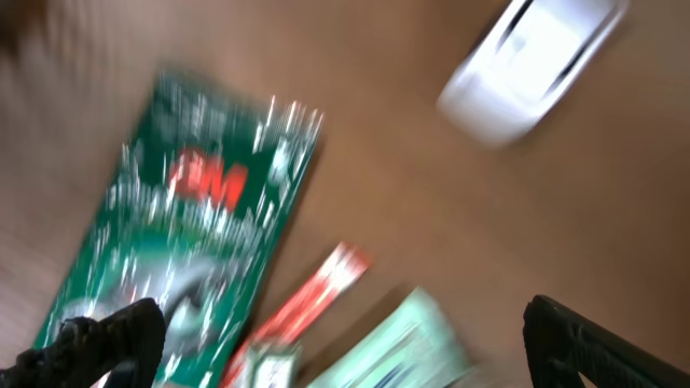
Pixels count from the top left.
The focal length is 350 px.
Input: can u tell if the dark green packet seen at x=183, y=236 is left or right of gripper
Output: Left
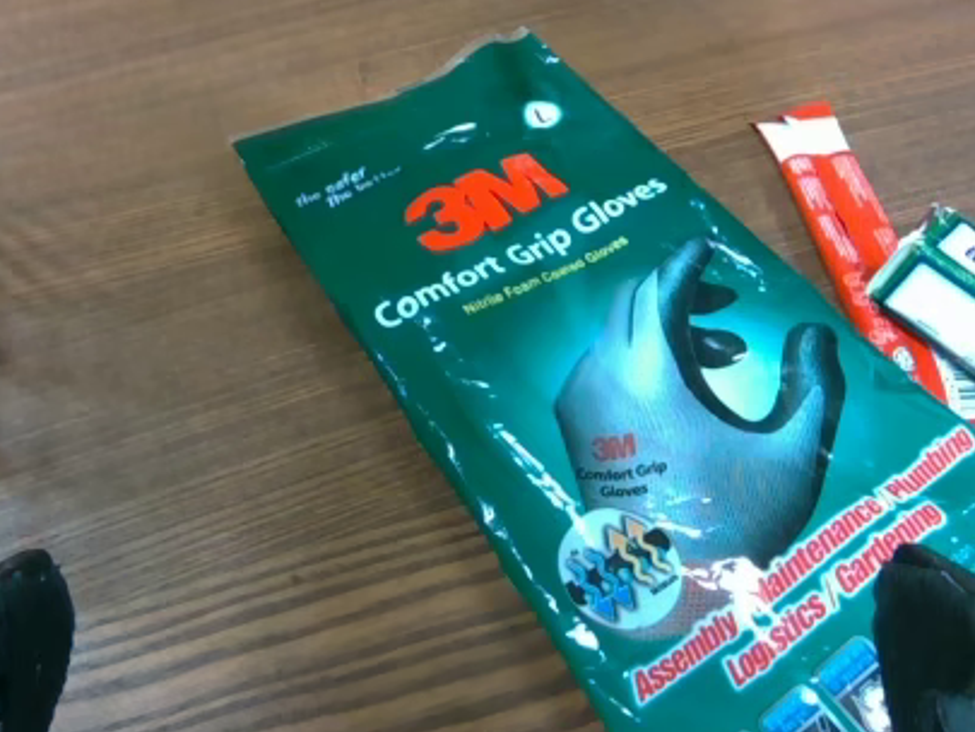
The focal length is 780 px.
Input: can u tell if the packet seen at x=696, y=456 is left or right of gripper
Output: Right
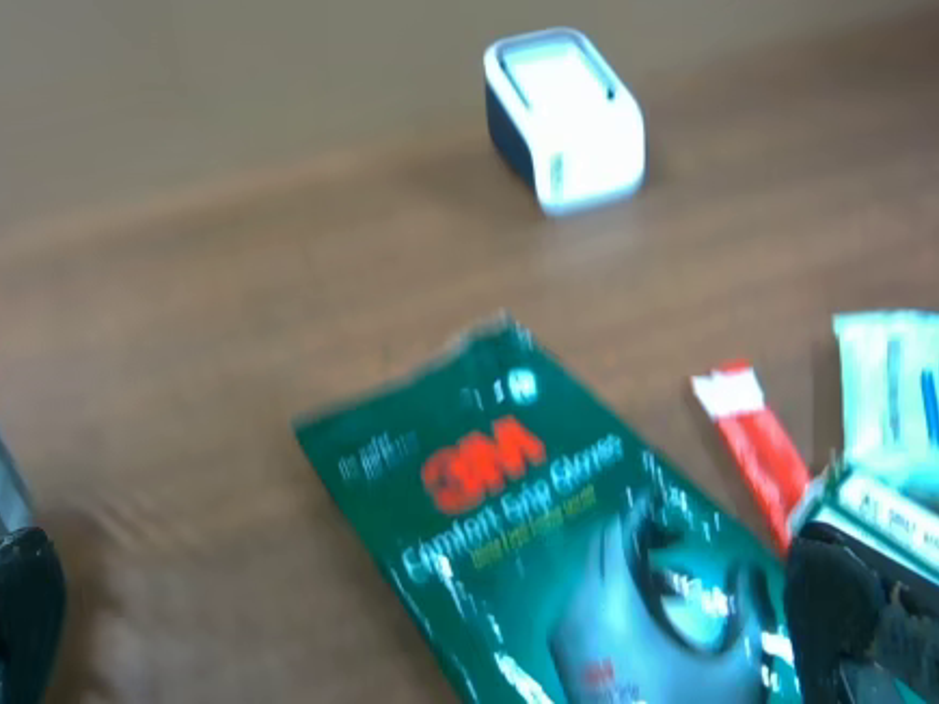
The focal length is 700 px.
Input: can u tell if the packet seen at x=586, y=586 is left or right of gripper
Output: Right
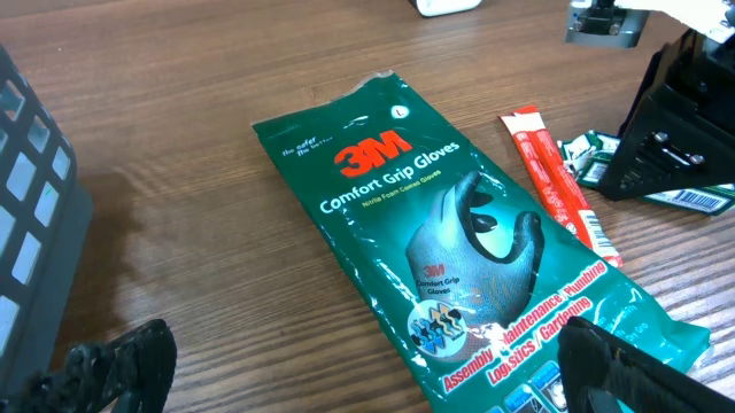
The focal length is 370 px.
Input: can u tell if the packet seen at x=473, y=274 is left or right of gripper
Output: Right
